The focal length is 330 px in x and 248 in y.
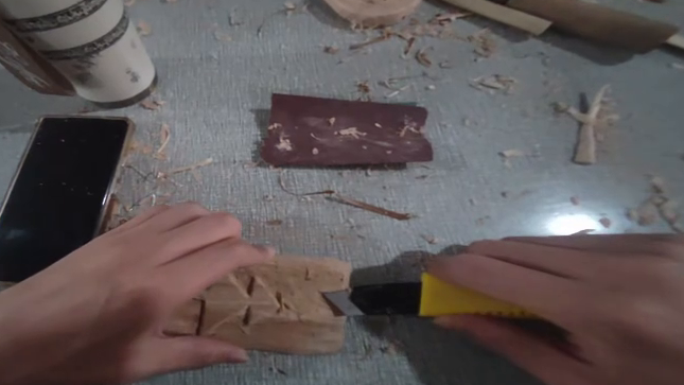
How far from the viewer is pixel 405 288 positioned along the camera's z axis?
0.659ft

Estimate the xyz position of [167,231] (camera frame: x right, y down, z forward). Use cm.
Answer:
(-8.8, 2.6, 15.4)

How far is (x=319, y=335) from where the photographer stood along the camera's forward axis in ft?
0.615

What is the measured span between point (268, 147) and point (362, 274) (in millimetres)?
128

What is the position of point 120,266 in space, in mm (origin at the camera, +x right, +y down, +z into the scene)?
(-99, 45, 132)

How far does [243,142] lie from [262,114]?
0.035 m

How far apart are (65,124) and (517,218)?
328 mm

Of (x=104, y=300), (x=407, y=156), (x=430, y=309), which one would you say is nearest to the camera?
(x=104, y=300)

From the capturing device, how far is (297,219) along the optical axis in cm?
22.5

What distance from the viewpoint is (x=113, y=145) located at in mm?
206

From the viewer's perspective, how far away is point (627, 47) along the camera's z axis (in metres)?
0.321

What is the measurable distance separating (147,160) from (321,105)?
14.0cm

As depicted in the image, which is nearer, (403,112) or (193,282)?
(193,282)

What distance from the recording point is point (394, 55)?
0.959 feet

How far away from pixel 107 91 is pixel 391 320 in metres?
0.275

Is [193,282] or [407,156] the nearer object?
[193,282]

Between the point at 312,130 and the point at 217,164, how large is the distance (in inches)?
3.02

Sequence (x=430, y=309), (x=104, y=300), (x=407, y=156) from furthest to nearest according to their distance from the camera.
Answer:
(x=407, y=156) > (x=430, y=309) > (x=104, y=300)

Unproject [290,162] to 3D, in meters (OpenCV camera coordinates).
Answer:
(-0.036, -0.029, 0.233)

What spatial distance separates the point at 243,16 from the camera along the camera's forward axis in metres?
0.286

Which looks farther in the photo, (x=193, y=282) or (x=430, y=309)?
(x=430, y=309)

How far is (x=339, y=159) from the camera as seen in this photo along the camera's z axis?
23.6 centimetres

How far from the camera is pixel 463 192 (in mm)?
255
